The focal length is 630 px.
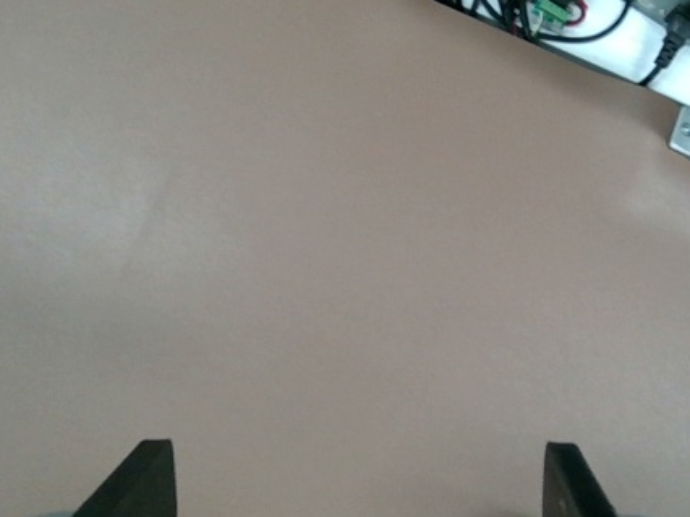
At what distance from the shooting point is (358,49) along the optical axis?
0.522m

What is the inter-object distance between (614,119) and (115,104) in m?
0.414

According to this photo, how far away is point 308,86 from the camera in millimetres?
519

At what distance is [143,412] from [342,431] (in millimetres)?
152

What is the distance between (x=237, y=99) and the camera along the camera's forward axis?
1.697ft

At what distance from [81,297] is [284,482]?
0.211 meters

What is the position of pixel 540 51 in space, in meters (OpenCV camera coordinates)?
(0.167, -0.177, 0.520)

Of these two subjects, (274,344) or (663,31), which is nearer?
(274,344)

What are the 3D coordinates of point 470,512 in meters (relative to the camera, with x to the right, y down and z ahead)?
(0.098, 0.198, 0.484)

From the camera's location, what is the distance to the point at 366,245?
50.5cm

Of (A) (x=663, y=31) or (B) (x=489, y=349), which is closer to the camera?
(B) (x=489, y=349)

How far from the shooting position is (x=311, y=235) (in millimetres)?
506

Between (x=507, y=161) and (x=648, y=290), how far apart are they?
0.522 feet

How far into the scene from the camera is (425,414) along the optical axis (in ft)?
1.613

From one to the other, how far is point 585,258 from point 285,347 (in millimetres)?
254

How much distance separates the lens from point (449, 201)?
1.670ft

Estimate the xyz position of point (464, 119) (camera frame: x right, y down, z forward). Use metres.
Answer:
(0.100, -0.116, 0.516)

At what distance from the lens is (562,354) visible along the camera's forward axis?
1.629 feet

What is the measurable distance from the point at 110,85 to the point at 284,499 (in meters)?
0.355

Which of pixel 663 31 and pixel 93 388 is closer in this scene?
pixel 93 388

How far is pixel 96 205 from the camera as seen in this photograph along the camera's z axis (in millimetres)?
508
